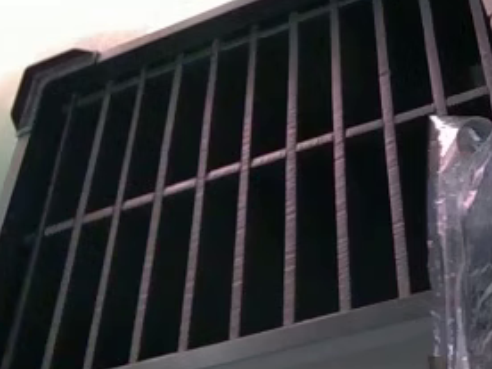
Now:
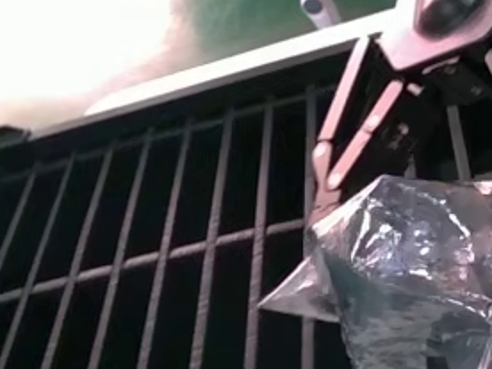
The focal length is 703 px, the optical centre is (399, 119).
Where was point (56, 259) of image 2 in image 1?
[141, 175]
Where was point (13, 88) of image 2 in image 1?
[71, 16]
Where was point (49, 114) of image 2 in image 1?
[108, 40]
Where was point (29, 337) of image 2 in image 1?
[126, 252]
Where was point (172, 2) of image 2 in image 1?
out of view
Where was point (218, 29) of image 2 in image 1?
out of view
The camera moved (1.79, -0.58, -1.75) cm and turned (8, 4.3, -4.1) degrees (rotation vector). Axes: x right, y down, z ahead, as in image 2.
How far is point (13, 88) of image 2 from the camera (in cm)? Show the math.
Match in image 1: (71, 16)
Lens distortion: small
Without the rotation = (71, 16) rotated by (-8, -4.3, 4.1) degrees = (14, 87)
Disparity in x = 14 - 13 = 1 px, too small to triangulate
Estimated depth: about 254.8 cm
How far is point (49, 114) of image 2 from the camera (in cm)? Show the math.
Match in image 1: (108, 40)
Lens distortion: small
Without the rotation = (108, 40) rotated by (-8, -4.3, 4.1) degrees = (50, 114)
Disparity in x = 50 - 49 = 1 px, too small to triangulate
Estimated depth: about 235.8 cm
